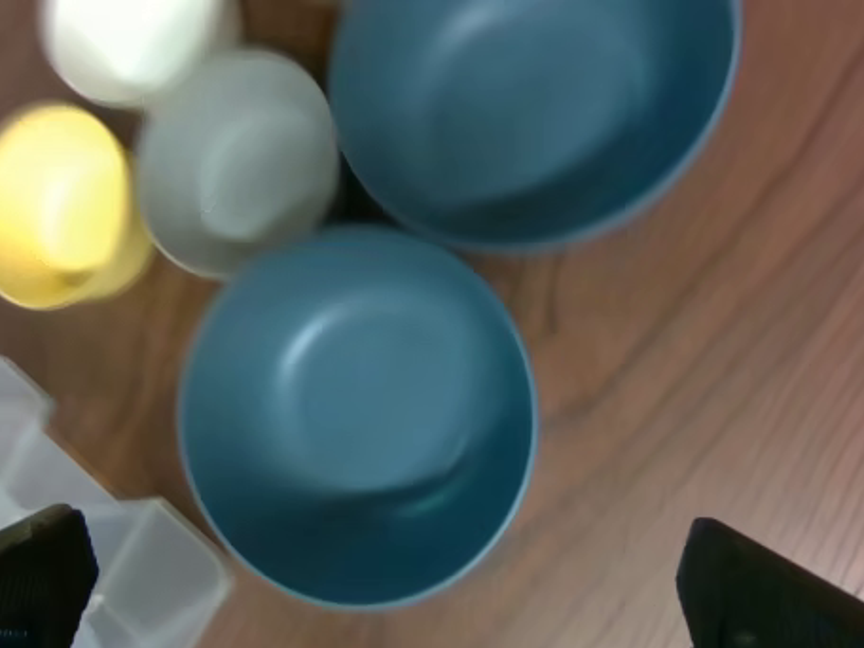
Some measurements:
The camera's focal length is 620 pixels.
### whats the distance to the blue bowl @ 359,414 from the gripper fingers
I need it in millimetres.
Roughly 235 mm

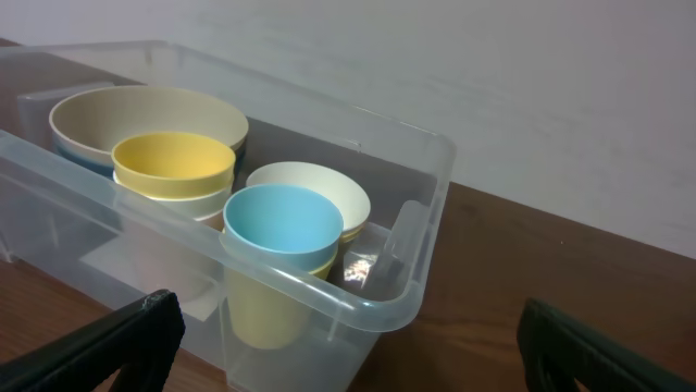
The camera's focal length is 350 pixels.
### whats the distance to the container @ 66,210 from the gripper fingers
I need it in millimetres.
Roughly 208 mm

